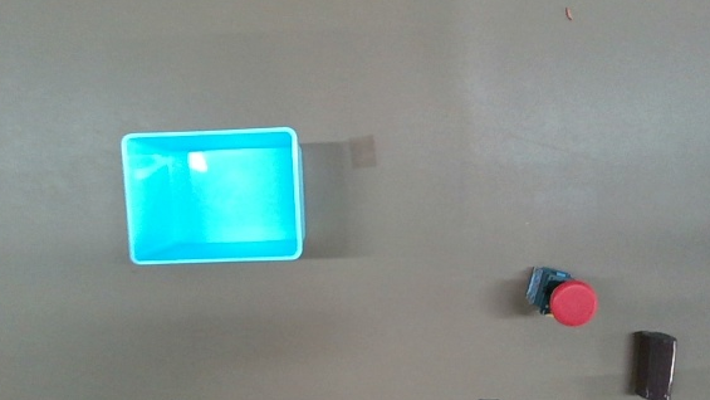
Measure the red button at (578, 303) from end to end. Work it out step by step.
Actual size ~ 3.8 cm
Opposite edges: (551, 303), (597, 303)
Apparent size = 597 - 551 = 46 px
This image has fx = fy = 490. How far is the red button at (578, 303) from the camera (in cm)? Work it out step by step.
Depth = focal length * actual size / apparent size = 490 * 3.8 / 46 = 40.5 cm
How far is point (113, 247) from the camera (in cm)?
47.3
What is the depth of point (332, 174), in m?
0.464
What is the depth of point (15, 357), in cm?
48.3
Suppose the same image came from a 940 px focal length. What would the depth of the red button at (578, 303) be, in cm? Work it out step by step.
Depth = focal length * actual size / apparent size = 940 * 3.8 / 46 = 77.7 cm
